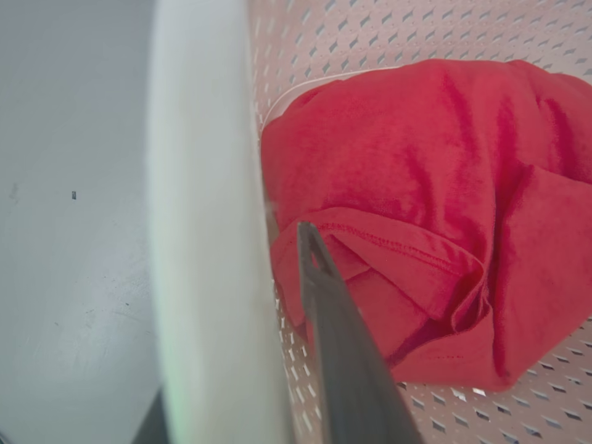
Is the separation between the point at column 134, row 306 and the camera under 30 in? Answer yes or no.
Yes.
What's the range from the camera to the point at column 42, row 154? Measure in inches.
13.1 in.
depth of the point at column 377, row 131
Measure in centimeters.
21.8 cm.
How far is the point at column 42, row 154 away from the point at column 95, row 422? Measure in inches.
12.4 in.
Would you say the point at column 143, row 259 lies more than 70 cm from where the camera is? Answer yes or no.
No.
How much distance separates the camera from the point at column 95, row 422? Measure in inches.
13.2 in.
